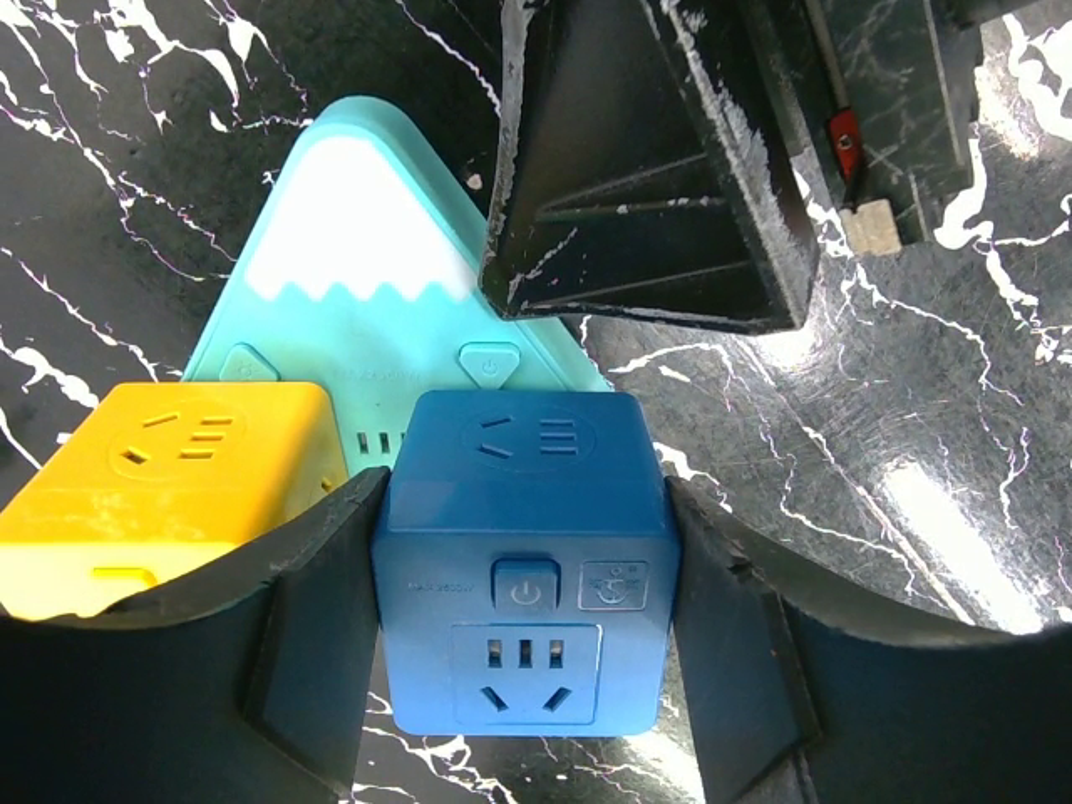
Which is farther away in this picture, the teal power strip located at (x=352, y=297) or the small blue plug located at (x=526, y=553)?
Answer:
the teal power strip
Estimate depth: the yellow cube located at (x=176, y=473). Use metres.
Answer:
roughly 0.145 m
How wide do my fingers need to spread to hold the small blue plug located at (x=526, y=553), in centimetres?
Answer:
roughly 5.7 cm
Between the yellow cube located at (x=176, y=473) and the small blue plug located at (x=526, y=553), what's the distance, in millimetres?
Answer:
roughly 84 mm
